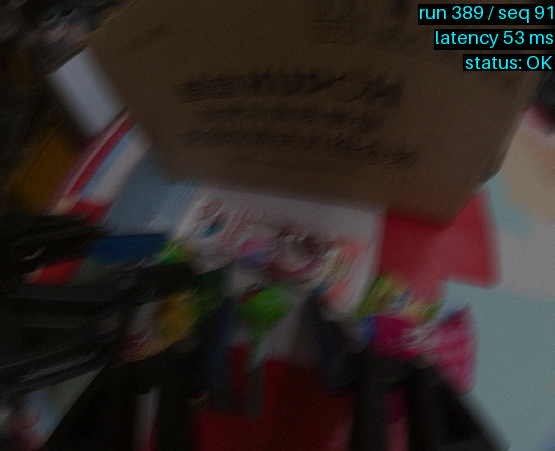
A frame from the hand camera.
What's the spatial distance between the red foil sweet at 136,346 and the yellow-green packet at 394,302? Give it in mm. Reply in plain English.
The real-world distance between the red foil sweet at 136,346 and the yellow-green packet at 394,302 is approximately 139 mm.
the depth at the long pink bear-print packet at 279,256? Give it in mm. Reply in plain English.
From where the picture was taken, the long pink bear-print packet at 279,256 is about 131 mm away.
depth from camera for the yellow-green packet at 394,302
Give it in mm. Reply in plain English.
Looking through the camera, the yellow-green packet at 394,302 is about 105 mm away.
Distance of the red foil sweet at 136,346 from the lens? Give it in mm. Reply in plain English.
The range from the camera to the red foil sweet at 136,346 is 99 mm.
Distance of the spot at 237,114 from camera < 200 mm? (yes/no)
Yes.
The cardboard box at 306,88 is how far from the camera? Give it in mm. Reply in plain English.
Relative to the camera, the cardboard box at 306,88 sits at a depth of 85 mm.
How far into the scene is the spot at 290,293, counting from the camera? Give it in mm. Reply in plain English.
The z-distance from the camera to the spot at 290,293 is 129 mm.
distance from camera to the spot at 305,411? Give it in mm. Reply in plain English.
The distance from the camera to the spot at 305,411 is 94 mm.
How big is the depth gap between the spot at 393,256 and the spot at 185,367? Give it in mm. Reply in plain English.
The additional distance from the camera to the spot at 393,256, beyond the spot at 185,367, is 69 mm.
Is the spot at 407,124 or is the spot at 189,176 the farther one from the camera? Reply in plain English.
Checking the spot at 407,124 against the spot at 189,176, the farther from the camera turns out to be the spot at 189,176.
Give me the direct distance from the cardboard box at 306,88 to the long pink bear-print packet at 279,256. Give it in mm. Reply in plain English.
The long pink bear-print packet at 279,256 lies at a distance from the cardboard box at 306,88 of about 87 mm.
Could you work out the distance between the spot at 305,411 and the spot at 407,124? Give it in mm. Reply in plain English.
As the crow flies, the spot at 305,411 to the spot at 407,124 is 146 mm.
